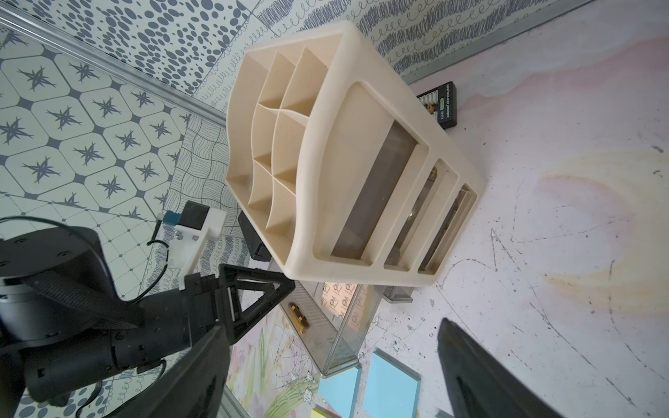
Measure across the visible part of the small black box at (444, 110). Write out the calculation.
True size ≈ 7.3 cm
Edges: (434, 87), (452, 126)
Size in the image = √((452 − 434)² + (126 − 87)²) = 43 px
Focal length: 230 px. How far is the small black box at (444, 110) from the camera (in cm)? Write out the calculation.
Distance from the camera = focal length × true size / size in the image = 230 × 7.3 / 43 = 39.0 cm
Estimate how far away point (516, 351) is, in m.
0.26
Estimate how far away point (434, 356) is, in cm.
31.7
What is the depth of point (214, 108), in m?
0.72
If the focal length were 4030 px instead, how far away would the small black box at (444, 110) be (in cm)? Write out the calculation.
Distance from the camera = focal length × true size / size in the image = 4030 × 7.3 / 43 = 684.2 cm
